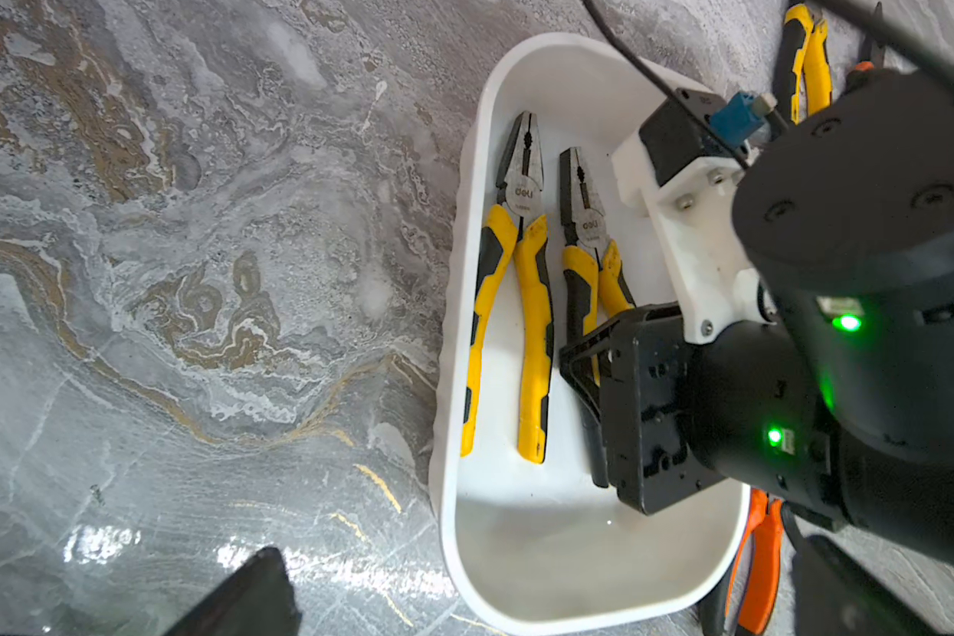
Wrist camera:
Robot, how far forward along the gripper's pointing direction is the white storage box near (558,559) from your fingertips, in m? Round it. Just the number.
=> 0.11
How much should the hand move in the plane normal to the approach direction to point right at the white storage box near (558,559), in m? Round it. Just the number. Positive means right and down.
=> 0.01, 0.15
